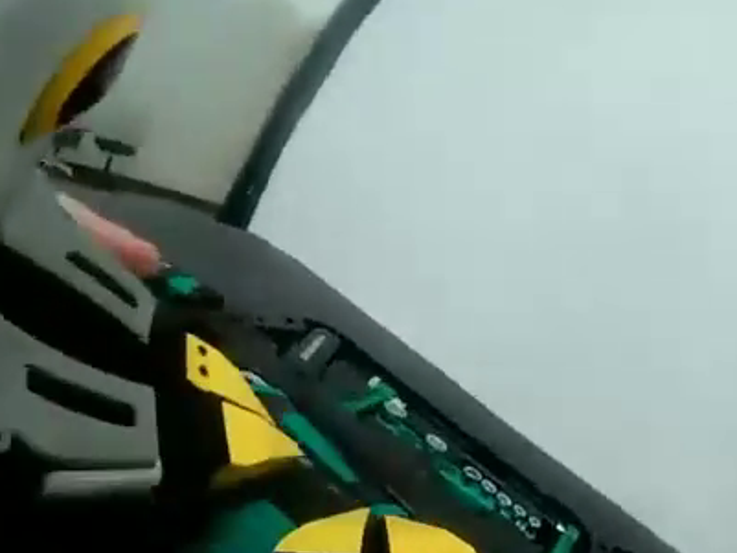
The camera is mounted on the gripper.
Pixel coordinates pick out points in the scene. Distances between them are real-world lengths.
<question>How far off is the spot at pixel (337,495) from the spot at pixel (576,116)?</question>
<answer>Close to 54.3 cm.</answer>
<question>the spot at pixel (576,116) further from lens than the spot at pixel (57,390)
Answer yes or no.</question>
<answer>Yes</answer>
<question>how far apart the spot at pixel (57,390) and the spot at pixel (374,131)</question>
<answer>They're about 65.9 cm apart.</answer>
